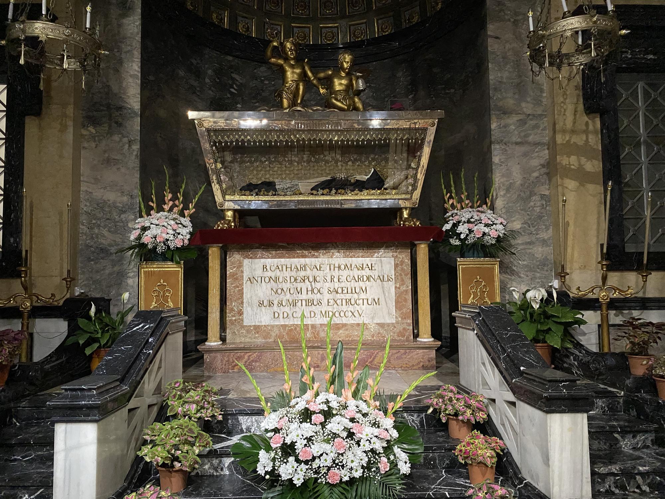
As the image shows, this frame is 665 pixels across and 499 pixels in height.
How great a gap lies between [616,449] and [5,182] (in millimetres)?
7571

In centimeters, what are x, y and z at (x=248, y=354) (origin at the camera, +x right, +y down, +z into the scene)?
(-98, 122, 581)

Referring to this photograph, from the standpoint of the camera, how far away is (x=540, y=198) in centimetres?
689

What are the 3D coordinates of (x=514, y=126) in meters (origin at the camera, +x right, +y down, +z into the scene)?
(2.58, -1.74, 7.05)

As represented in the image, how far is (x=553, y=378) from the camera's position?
3199 millimetres

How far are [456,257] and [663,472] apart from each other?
174 inches

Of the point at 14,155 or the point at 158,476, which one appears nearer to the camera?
the point at 158,476

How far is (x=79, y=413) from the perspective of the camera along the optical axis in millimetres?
3090

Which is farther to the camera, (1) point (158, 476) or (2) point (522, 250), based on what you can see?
(2) point (522, 250)

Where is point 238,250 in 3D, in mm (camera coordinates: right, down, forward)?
(-1158, 14, 6121)

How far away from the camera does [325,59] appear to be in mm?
9180

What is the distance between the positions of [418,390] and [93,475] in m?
2.88

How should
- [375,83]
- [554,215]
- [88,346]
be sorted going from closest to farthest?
[88,346] < [554,215] < [375,83]

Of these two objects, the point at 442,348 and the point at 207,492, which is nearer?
the point at 207,492

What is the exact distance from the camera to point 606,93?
669 cm

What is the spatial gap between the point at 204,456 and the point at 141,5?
6.38 m

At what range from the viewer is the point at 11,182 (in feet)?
21.7

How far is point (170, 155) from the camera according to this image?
25.9ft

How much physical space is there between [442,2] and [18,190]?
277 inches

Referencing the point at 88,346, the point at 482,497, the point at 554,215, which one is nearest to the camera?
the point at 482,497

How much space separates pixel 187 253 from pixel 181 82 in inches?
141

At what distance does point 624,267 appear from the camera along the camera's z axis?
21.1ft

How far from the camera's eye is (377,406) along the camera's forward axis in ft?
9.86
